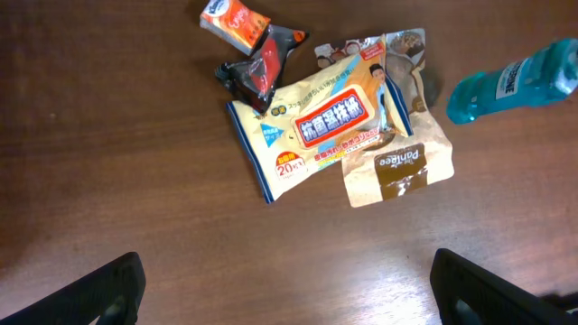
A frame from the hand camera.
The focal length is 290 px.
Is point (x=49, y=188) less than 0.7 m away from where the picture was taken?
A) No
B) Yes
=> B
Estimate how far from the lens point (x=159, y=211) is.
A) 0.54 m
B) 0.35 m
C) 0.82 m
=> B
What's the depth to point (x=163, y=154)?
A) 0.58 m
B) 0.36 m
C) 0.22 m
D) 0.14 m
=> B
More than 0.81 m between the camera and point (x=159, y=198)?
A) No
B) Yes
=> A
What's the depth of point (x=427, y=308) in this frame?
A) 0.42 m
B) 0.26 m
=> A
What is the direct line distance between point (x=427, y=308) and point (x=259, y=190)?
A) 0.19 m
B) 0.71 m
C) 0.46 m
D) 0.30 m
=> D
Find out if point (x=278, y=40) is farther than 0.3 m from the camera
A) No
B) Yes
=> B
